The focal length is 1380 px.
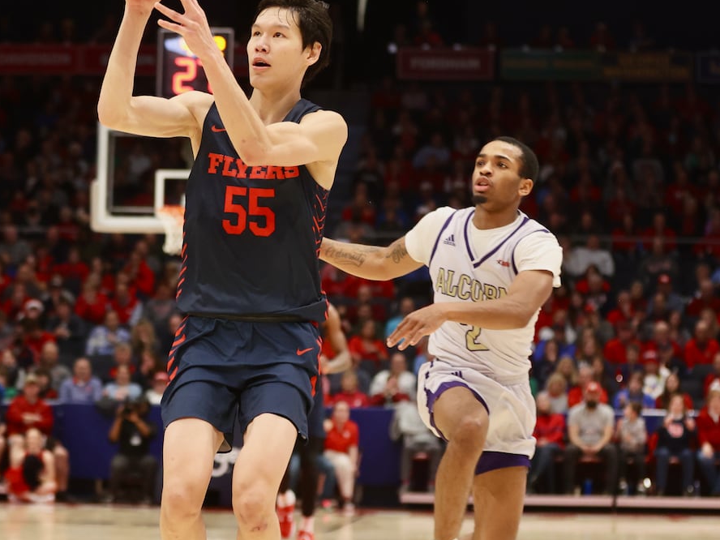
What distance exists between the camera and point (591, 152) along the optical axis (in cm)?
2320

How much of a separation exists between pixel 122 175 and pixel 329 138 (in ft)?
48.3

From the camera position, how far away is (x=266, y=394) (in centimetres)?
465

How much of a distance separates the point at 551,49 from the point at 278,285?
70.6 ft

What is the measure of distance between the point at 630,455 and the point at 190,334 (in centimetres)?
1148

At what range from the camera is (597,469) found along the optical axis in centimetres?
1549

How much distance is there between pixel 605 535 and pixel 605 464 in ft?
9.73

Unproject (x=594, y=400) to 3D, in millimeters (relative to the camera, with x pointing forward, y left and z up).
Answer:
(15492, -2592, -1450)

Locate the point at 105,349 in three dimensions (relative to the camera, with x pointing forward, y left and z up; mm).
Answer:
(17815, 3312, -1028)

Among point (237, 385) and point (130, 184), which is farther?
point (130, 184)

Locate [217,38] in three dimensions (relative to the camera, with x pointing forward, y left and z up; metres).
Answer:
(11.85, 1.22, 1.99)

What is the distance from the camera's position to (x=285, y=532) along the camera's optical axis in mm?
11820

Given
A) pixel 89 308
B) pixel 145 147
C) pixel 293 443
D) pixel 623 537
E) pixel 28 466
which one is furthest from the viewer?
pixel 145 147

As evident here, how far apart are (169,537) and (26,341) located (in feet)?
44.5

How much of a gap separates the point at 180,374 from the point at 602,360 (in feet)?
41.3

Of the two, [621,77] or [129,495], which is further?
[621,77]

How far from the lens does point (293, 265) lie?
4807mm

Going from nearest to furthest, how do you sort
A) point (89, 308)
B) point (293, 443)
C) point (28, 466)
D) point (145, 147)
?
point (293, 443), point (28, 466), point (89, 308), point (145, 147)

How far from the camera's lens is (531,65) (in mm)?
25511

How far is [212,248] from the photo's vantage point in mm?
4779

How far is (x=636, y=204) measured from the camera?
21610mm

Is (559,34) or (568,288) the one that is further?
(559,34)

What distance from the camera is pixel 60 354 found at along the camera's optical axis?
18.1m
